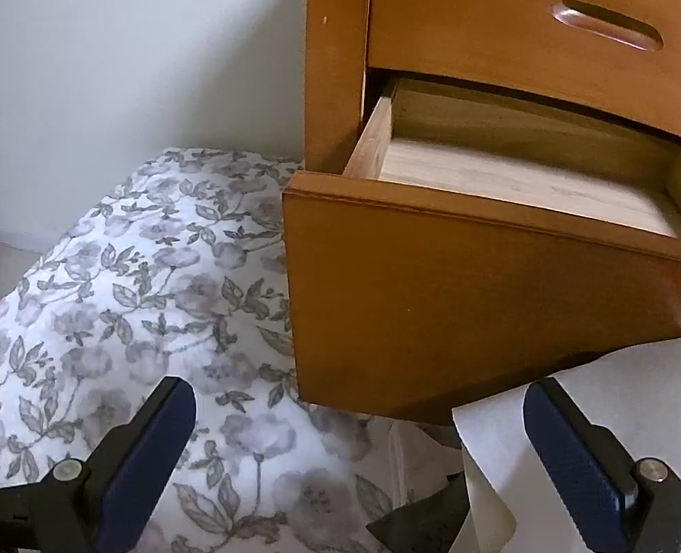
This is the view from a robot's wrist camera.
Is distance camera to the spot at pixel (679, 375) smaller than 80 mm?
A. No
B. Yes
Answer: A
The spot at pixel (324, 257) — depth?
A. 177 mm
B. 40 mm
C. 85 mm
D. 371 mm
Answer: A
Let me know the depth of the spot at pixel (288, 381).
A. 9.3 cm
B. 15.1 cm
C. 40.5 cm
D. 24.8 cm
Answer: C
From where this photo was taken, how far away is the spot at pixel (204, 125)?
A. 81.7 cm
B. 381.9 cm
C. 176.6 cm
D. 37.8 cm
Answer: A
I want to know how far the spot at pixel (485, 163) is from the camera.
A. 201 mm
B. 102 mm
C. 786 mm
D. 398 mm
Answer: D
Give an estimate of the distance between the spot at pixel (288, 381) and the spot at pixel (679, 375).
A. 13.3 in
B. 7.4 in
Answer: A
